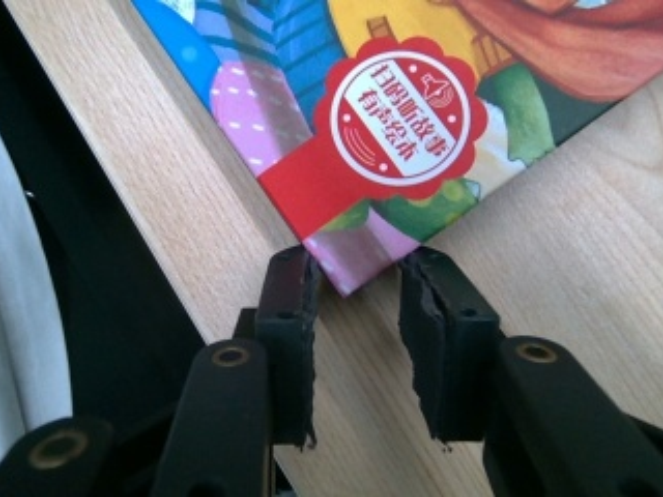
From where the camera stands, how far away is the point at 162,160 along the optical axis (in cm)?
11.4

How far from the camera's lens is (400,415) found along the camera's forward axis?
0.364 ft

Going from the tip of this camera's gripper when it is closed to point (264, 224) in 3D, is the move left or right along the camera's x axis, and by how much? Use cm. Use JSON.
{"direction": "left", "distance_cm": 2.3}

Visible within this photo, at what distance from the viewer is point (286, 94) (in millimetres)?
85

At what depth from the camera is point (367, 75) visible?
0.274 feet

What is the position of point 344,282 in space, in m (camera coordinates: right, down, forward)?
(0.003, 0.007, 0.087)

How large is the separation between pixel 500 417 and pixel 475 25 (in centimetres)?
6.8

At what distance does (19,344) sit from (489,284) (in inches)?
6.86

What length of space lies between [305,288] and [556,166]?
7.4 centimetres

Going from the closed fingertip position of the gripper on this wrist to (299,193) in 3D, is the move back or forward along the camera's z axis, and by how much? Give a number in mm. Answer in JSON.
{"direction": "back", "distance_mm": 26}

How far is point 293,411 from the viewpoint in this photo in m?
0.072

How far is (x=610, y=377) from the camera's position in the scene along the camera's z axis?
0.110m

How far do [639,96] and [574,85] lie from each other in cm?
4.4

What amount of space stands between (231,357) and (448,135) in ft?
0.179

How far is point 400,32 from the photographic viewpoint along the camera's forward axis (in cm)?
8.3

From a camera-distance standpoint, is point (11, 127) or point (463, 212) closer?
point (463, 212)

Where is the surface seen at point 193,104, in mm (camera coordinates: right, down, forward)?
(-35, -37, 114)

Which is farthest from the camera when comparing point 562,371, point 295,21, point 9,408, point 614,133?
point 9,408

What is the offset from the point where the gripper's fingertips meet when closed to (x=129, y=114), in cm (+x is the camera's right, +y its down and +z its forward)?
(-5.8, -4.1, 0.2)

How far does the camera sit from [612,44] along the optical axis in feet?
0.270

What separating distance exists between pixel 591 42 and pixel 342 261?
0.199 feet

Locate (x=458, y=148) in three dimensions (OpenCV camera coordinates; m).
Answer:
(0.023, -0.018, 0.083)

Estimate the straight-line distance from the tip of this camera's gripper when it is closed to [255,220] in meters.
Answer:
0.028

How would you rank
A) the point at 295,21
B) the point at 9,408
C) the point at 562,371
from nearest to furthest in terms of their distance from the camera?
the point at 562,371, the point at 295,21, the point at 9,408

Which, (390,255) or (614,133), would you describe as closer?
(390,255)

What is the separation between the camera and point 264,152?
0.086 meters

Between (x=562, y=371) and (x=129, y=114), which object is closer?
(x=562, y=371)
